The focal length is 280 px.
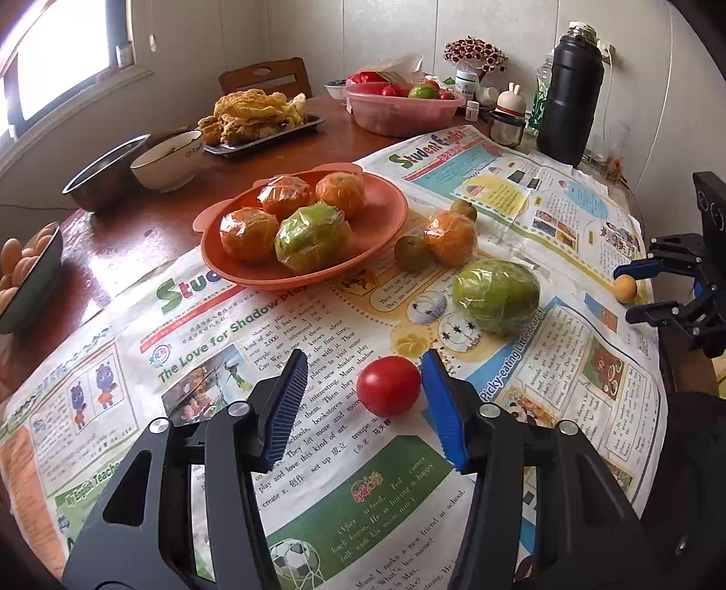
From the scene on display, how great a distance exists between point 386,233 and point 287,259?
0.073m

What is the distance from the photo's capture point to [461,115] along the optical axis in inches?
20.37

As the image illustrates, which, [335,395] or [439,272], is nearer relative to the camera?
[335,395]

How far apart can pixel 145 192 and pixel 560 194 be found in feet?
1.948

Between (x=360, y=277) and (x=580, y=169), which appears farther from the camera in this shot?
(x=580, y=169)

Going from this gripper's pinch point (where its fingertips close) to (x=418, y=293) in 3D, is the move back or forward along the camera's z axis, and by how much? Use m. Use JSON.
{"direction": "forward", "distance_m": 0.048}

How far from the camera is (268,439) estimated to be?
66 mm

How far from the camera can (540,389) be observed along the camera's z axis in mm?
130

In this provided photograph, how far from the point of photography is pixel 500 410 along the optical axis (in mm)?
74

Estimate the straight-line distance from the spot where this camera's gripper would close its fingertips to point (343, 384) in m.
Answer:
0.018

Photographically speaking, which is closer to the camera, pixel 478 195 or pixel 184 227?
pixel 184 227

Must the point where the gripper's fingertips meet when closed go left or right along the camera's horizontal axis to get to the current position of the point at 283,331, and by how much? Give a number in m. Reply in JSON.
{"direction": "left", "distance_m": 0.046}

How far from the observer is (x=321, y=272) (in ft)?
0.509

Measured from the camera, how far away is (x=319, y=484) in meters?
0.102

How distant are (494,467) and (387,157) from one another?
1.082 ft

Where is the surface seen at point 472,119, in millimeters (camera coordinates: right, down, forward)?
(236, -369, 490)

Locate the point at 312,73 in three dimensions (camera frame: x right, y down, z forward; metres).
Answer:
(-0.229, -0.981, 0.974)

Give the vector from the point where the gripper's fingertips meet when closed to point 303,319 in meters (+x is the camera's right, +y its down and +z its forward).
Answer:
(-0.035, -0.017, 0.034)

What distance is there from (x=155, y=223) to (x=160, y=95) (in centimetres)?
102.8

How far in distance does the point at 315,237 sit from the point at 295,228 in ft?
0.050

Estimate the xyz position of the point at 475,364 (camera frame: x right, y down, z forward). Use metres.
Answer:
(0.063, 0.042, 0.144)

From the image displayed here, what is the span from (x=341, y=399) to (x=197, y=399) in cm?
8.1

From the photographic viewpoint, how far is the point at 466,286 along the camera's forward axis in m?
0.146

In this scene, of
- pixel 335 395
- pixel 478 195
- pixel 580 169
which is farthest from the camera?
pixel 580 169

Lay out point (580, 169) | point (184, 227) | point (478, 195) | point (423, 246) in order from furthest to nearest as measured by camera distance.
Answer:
point (580, 169)
point (478, 195)
point (184, 227)
point (423, 246)

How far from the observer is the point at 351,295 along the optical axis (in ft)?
0.577

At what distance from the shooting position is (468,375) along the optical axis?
0.141 m
